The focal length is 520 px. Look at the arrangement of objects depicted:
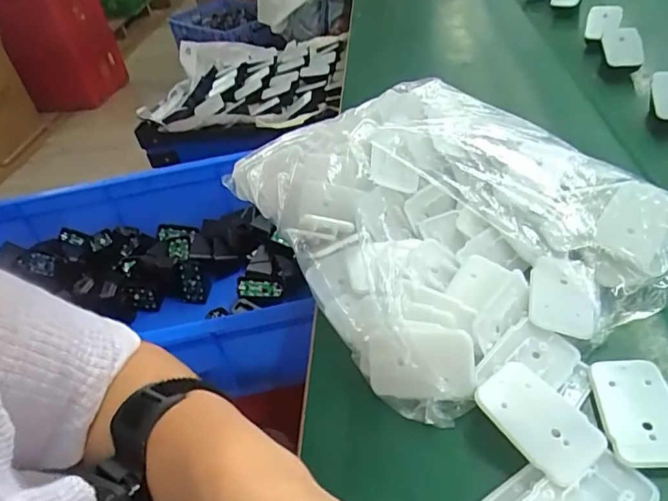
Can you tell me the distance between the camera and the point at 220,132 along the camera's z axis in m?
1.008

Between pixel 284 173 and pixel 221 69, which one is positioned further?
pixel 221 69

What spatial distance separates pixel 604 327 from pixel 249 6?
1.894 meters

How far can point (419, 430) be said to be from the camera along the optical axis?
12.76 inches

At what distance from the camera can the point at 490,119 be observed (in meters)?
0.455

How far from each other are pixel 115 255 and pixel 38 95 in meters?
1.688

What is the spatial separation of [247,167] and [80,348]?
0.867 feet

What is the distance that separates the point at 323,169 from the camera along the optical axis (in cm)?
42.7

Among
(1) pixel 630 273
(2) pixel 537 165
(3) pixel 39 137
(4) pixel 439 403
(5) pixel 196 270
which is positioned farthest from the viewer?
(3) pixel 39 137

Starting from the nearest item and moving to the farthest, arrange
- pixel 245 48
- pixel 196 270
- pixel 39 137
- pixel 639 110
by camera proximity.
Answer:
1. pixel 639 110
2. pixel 196 270
3. pixel 245 48
4. pixel 39 137

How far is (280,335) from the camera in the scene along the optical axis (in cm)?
57.8

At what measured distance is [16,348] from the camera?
243 mm

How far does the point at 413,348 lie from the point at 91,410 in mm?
188

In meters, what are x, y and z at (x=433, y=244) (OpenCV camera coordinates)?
(0.078, -0.004, 0.403)

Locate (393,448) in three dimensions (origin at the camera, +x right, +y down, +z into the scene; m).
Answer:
(0.038, 0.127, 0.330)

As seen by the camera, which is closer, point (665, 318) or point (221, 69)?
point (665, 318)

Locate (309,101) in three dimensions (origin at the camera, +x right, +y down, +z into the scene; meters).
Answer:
(-0.046, -0.288, 1.002)

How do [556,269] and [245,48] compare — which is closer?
[556,269]

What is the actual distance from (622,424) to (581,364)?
0.046 metres

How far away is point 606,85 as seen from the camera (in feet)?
1.946

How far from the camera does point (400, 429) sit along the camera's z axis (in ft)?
1.083

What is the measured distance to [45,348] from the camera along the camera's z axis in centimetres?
25.9

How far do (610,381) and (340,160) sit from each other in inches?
9.90
